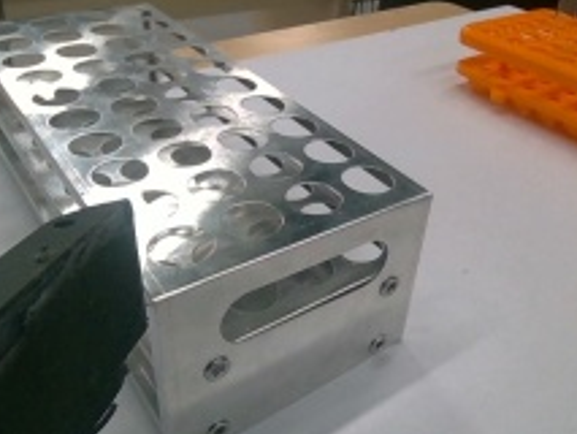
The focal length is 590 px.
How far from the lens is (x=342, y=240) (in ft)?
0.612

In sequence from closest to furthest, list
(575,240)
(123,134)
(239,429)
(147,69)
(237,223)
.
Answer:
(237,223), (239,429), (123,134), (147,69), (575,240)

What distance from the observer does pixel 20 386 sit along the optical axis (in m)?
0.068

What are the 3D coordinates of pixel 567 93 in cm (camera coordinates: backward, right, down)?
(-39.9, 19.9, -8.8)

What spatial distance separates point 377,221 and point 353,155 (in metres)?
0.038

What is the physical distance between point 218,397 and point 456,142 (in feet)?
0.860

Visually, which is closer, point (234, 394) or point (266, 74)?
point (234, 394)

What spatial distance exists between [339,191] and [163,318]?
0.240 ft

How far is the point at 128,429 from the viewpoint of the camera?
0.208 m

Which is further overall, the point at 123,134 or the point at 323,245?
the point at 123,134

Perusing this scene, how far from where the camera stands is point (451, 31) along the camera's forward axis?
1.909ft

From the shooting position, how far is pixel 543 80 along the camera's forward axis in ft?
1.293

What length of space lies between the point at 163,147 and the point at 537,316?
0.175 m

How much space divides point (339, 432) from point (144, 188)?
107 millimetres

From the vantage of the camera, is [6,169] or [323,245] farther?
[6,169]

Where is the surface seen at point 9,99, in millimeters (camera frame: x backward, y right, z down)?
(-257, -114, -49)

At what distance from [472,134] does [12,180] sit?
28.6cm

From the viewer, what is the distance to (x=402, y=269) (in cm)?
21.4

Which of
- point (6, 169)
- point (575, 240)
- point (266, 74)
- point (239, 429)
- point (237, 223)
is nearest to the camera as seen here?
point (237, 223)

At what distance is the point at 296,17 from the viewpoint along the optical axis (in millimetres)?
1929

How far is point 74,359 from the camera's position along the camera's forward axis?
3.05 inches

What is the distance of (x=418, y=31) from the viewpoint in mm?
578

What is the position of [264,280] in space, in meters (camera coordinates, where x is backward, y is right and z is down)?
(-0.174, -0.007, 0.019)
